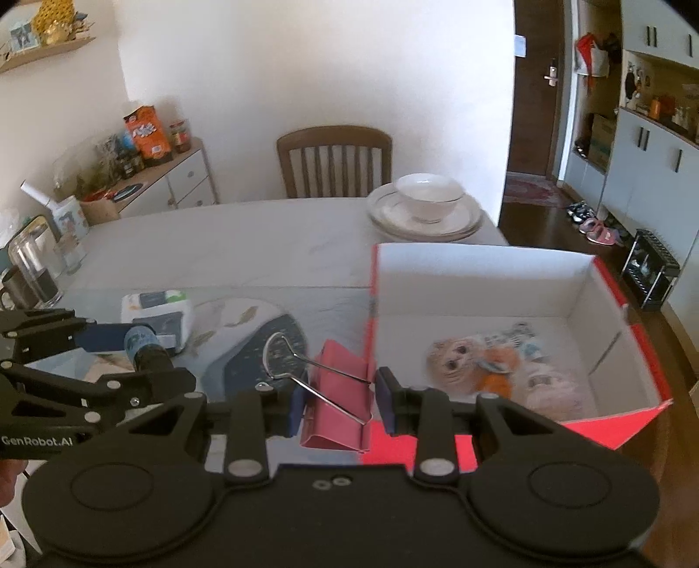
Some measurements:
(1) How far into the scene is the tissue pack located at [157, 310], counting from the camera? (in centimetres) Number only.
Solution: 38.5
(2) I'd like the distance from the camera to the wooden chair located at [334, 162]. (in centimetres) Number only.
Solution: 121.8
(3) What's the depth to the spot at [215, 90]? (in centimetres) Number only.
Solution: 105.3
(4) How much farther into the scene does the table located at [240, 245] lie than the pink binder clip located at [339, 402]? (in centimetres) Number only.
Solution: 44.5
